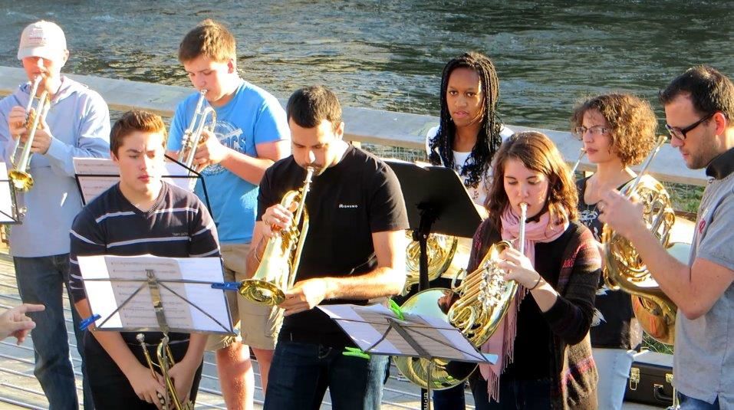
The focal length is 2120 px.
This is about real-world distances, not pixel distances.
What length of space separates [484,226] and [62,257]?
8.76ft

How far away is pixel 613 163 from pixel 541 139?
1.13 m

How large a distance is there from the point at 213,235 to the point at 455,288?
99cm

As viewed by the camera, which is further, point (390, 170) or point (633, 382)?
point (633, 382)

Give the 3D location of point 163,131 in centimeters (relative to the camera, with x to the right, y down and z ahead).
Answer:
(-76, -28, 794)

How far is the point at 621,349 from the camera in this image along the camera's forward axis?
26.2 feet

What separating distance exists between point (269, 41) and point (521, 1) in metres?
6.03

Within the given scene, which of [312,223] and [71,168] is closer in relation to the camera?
[312,223]

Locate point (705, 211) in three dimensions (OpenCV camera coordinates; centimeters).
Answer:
(105, 2, 656)

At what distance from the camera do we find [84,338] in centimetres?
791

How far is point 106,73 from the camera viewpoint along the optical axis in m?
31.0

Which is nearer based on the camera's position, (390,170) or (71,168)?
(390,170)

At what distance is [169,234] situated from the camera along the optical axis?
7.69 metres

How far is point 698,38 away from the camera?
3269 centimetres

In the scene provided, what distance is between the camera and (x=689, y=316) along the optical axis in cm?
636

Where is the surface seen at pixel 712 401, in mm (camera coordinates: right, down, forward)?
(1051, 600, 6441)

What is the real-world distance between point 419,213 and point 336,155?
3.85ft

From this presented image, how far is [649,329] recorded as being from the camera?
743 cm

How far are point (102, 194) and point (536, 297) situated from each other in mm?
1907

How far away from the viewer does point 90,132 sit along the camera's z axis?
941 centimetres

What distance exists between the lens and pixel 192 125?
30.2 ft
